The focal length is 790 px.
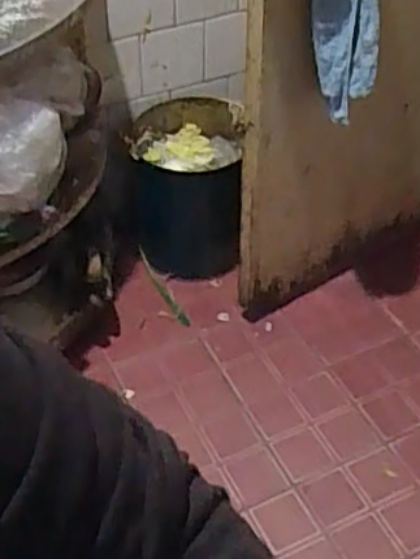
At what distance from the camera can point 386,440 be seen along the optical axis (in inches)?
59.32

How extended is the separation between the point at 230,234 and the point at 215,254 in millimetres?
75

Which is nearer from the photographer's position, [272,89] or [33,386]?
[33,386]

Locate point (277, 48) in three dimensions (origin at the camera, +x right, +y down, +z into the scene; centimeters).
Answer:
(10.9, -37.5, 127.2)

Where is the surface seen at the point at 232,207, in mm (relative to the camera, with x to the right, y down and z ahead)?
(44, -147, 1599)

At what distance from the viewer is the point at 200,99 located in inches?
69.54

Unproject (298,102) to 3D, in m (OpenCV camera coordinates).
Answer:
(0.156, -0.315, 1.397)

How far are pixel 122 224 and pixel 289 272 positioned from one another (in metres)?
0.380

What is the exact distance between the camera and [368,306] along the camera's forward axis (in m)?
1.720

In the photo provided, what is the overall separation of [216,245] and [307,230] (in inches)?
7.68

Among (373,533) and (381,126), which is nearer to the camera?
(373,533)

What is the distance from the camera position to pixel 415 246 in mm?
1817

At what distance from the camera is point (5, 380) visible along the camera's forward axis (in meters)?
0.257

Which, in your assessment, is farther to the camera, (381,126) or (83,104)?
(381,126)

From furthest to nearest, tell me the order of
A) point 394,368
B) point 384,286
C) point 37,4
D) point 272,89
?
point 384,286 > point 394,368 > point 272,89 > point 37,4

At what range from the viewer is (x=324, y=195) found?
1.649 m

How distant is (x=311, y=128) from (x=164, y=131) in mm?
421

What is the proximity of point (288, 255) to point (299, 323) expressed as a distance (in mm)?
154

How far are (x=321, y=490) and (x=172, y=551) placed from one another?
1191 mm

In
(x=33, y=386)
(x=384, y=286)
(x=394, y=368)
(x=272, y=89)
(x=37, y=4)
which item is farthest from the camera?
(x=384, y=286)

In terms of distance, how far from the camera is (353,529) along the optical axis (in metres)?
1.392

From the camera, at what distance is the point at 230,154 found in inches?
67.97

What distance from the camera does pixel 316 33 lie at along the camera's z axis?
4.026ft
